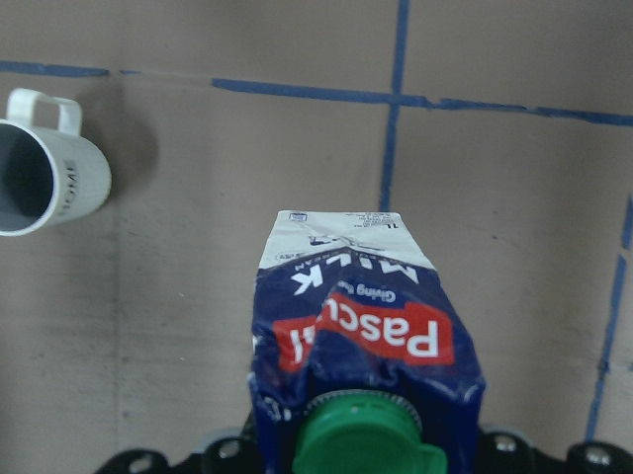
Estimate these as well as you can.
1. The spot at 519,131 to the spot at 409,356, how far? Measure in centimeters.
37.0
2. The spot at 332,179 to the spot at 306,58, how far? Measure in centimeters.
11.0
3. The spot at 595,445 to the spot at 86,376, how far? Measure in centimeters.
46.9
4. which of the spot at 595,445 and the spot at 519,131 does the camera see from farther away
spot at 519,131
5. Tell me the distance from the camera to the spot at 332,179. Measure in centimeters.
42.8
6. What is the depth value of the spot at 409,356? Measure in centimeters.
11.6
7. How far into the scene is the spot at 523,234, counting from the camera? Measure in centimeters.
44.1
